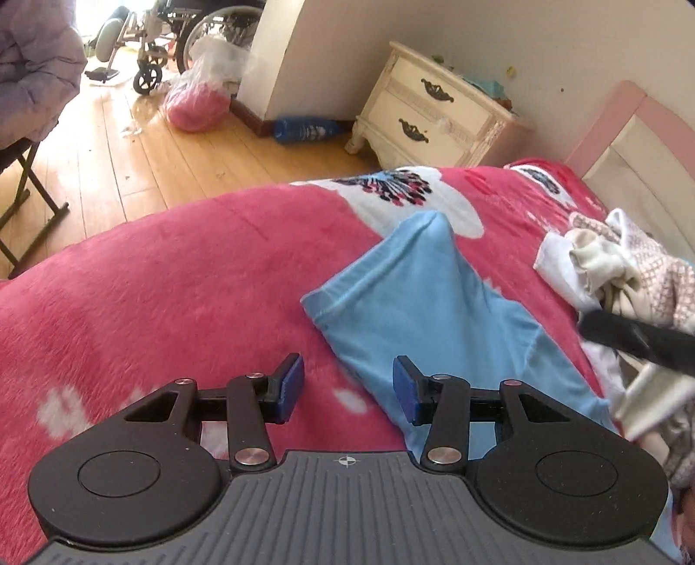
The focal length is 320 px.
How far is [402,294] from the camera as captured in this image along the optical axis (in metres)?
0.21

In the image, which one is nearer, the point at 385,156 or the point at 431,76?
the point at 431,76

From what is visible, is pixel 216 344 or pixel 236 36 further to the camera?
pixel 236 36

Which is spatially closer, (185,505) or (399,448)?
(185,505)

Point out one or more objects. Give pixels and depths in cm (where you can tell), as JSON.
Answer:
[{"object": "pink headboard", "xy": [626, 117]}, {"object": "wheelchair", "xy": [175, 34], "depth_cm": 94.4}, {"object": "cream two-drawer nightstand", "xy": [434, 108], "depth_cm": 97.0}, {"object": "red fleece blanket", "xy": [173, 278], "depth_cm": 16.1}, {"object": "wooden plank floor", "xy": [113, 147], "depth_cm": 85.5}]

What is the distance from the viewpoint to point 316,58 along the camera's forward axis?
1000mm

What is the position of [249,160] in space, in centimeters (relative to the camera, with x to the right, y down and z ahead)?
(-35.2, -44.3, 106.1)

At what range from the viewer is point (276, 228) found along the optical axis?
0.21 metres

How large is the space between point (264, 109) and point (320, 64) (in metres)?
0.28

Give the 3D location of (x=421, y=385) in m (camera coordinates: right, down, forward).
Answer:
(0.024, 0.033, 0.102)

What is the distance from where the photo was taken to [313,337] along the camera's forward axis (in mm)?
175

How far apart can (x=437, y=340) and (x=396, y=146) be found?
109.9 centimetres

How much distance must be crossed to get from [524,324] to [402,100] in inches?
41.89

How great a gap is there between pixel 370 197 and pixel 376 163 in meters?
1.13

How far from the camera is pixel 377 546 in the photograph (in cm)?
3.9

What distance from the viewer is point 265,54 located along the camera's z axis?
98.6 cm

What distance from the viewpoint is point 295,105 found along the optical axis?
114.6 centimetres

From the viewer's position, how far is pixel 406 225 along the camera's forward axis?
25.3cm
